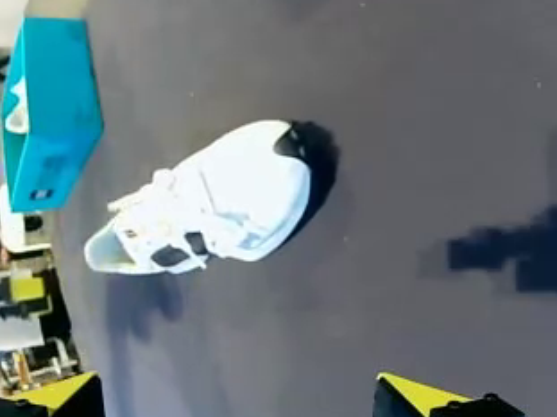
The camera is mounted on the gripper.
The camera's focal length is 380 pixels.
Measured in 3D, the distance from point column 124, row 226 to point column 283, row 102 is 0.20 m.
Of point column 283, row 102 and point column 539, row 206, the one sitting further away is point column 283, row 102.
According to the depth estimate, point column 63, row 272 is 0.90 m from the camera.
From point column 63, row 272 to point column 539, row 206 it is 1.05 m.
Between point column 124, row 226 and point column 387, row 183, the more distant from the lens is point column 124, row 226.
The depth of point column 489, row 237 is 0.23 m.
